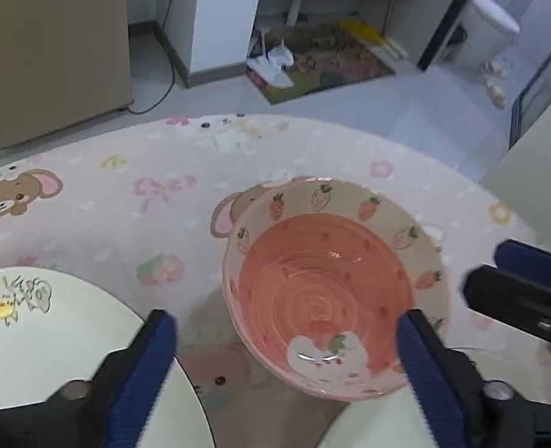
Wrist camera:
pixel 360,419 depth value (metres): 0.183
pixel 116,339-pixel 456,188 closer to camera: pixel 116,339
pixel 232,162 vs pixel 448,378 nearer camera: pixel 448,378
d(pixel 371,348, pixel 232,162) (metres): 0.168
measured depth of pixel 249,209 (metres): 0.194
